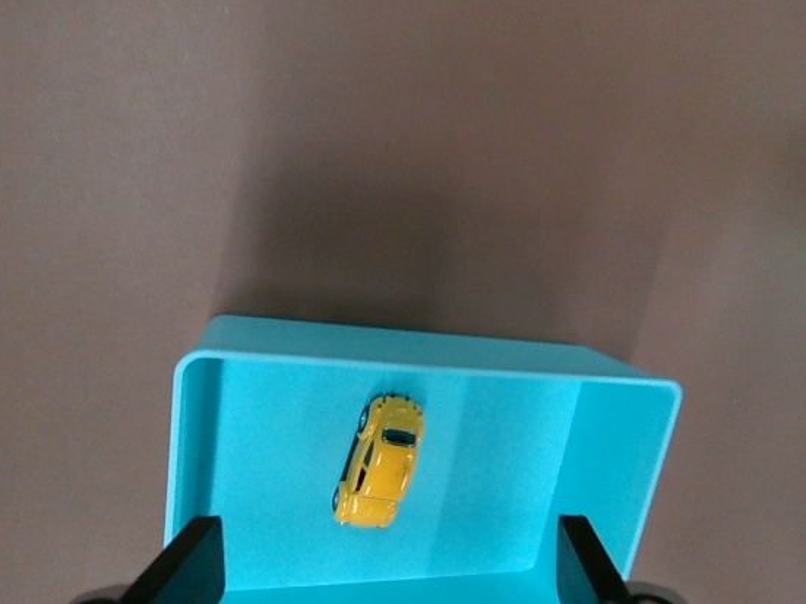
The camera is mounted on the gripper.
Query: Left or right of the gripper: the teal bin at (544, 430)?
A. right B. left
Result: A
Query: In which direction and by how much should the end effector translate sideways to align with the yellow beetle car at (382, 458)?
A. 2.2 cm left B. 2.2 cm right
Result: A
Query: Given the gripper's current pointing direction, how far ahead of the fingertips is the teal bin at (544, 430)?
A. 31.6 cm B. 12.7 cm C. 20.1 cm D. 8.1 cm
Result: A
Query: how far do I still have to push forward to be even with the yellow beetle car at (382, 458)
A. 23.3 cm B. 7.6 cm C. 11.0 cm D. 16.0 cm
Result: A
